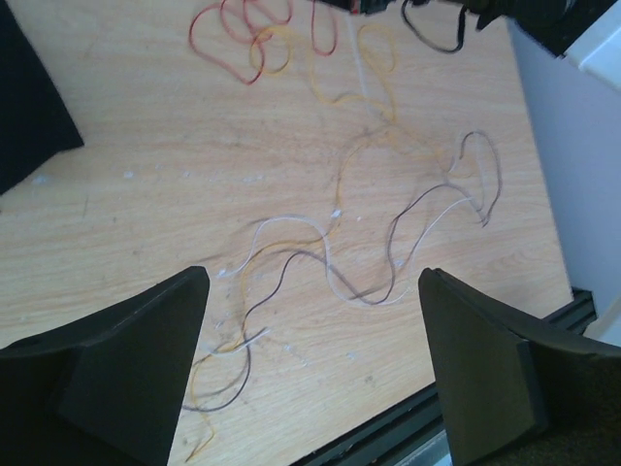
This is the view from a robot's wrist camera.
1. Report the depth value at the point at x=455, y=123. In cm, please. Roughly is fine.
62
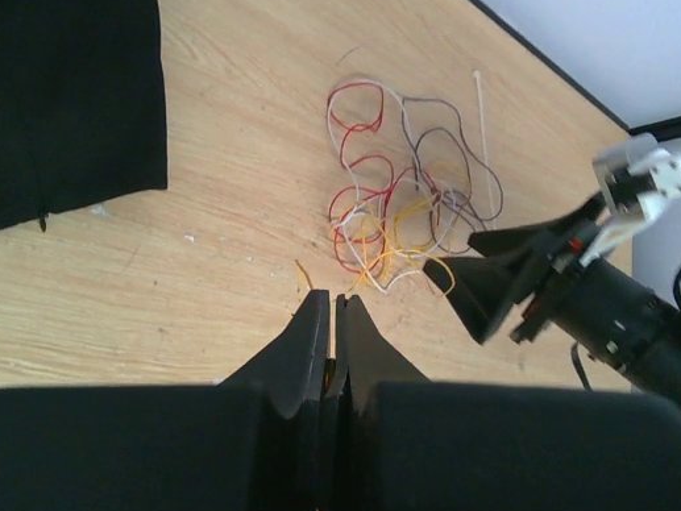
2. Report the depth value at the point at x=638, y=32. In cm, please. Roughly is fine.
72
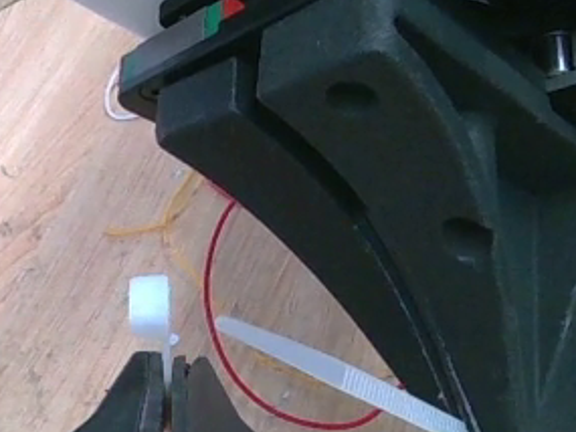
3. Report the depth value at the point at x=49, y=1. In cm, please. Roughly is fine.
51
